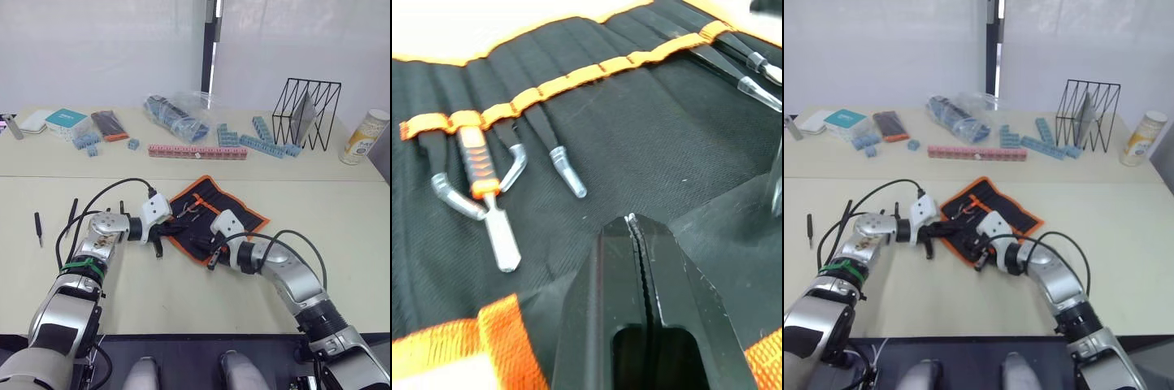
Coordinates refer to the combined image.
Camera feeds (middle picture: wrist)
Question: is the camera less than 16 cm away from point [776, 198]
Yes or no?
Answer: Yes

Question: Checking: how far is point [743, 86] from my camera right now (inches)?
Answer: About 5.8 in

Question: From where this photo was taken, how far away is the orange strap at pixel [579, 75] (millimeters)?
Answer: About 164 mm

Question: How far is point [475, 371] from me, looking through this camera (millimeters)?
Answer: About 85 mm

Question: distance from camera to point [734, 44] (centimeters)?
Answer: About 16.5 cm

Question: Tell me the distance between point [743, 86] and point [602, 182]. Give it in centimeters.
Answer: About 8.6 cm

